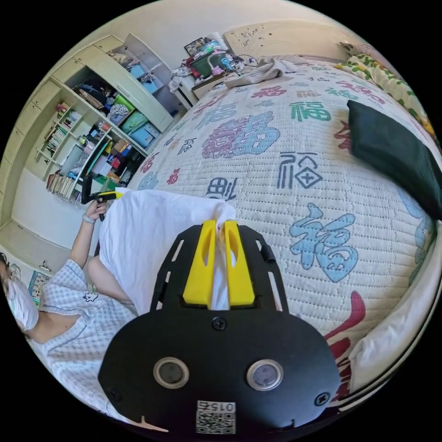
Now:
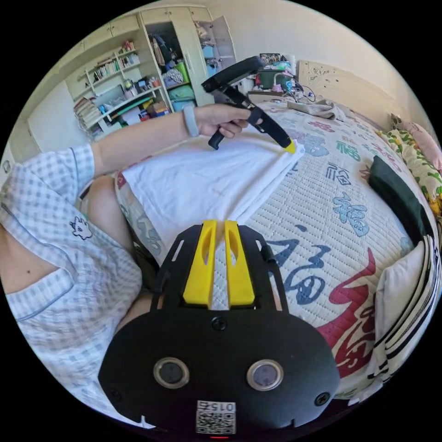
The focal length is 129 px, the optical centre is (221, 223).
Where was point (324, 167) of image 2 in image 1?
[275, 167]
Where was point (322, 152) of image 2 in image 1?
[269, 139]
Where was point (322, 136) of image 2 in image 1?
[269, 109]
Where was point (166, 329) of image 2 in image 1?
on the gripper
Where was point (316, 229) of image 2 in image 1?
hidden
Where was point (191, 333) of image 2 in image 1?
on the gripper
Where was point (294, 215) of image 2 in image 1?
hidden
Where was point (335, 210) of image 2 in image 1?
[294, 248]
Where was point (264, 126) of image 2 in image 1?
moved
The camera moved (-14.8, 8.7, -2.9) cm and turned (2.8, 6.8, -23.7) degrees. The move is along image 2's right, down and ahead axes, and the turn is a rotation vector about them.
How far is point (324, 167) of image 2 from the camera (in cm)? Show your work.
Match in image 1: (275, 167)
Lens distortion: too large to triangulate
Estimated depth ~ 22.2 cm
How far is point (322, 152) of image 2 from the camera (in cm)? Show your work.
Match in image 1: (269, 139)
Lens distortion: too large to triangulate
Estimated depth ~ 25.0 cm
